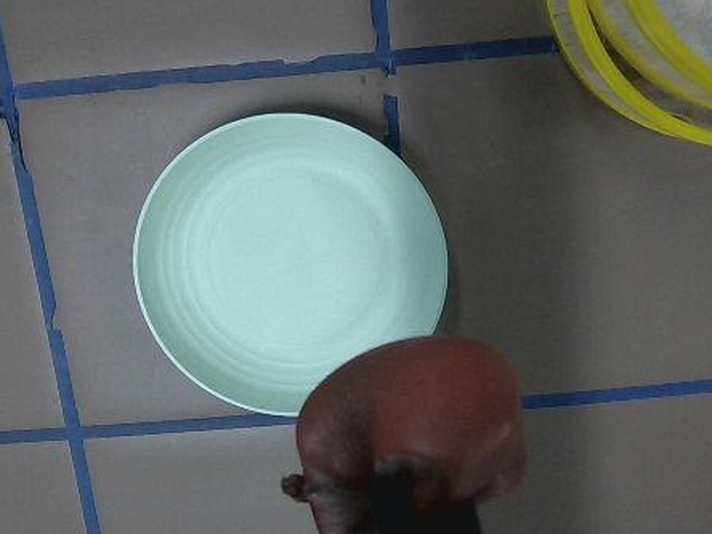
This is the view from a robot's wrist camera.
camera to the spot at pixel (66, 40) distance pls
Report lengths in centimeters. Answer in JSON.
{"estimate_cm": 46.1}
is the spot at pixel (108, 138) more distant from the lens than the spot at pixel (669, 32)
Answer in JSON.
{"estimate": true}
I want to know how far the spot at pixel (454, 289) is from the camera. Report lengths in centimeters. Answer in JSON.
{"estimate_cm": 49.9}
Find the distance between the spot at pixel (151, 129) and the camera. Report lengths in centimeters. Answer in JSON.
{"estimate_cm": 47.4}
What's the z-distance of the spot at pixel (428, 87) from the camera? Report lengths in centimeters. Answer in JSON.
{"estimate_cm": 46.4}
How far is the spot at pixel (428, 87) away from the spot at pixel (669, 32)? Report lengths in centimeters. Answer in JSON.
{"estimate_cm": 15.8}
